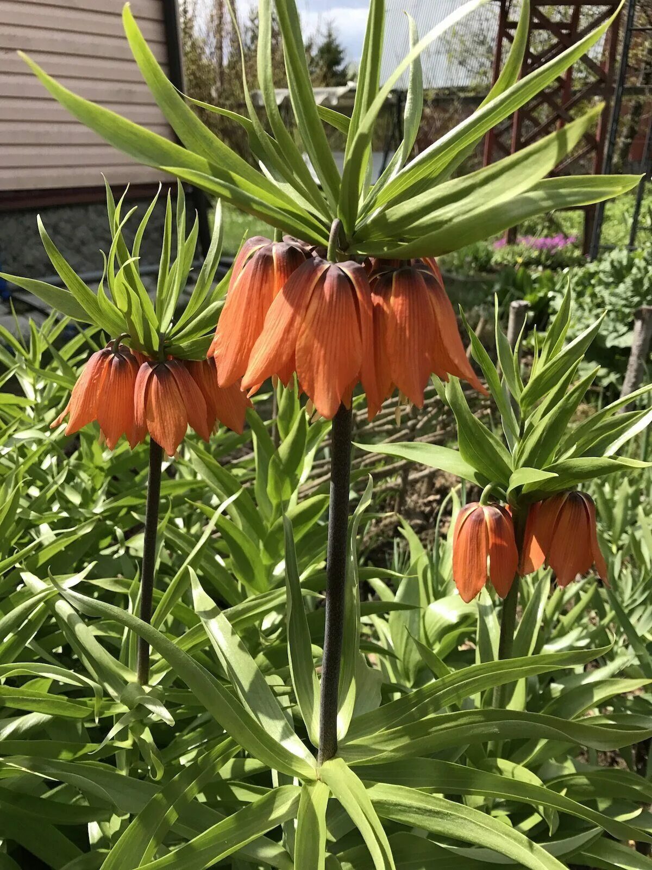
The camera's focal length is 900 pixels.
Question: real length of the lance-shaped leaf at 508,214 in inches? Write numbers in words.
Answer: four inches

Question: real length of the orange flower petal at 328,342 in inches? Write numbers in words.
Answer: two inches

Question: Depth to the thick green stem at 336,582, please. (Unit: inches) Write numbers in words.
Answer: sixteen inches

Question: How much jaw opening does the orange flower petal at 328,342 require in inches? Write numbers in words.
Answer: one inch

Question: Jaw opening for the drooping flower bell at 319,334 in inches? Write numbers in words.
Answer: two inches

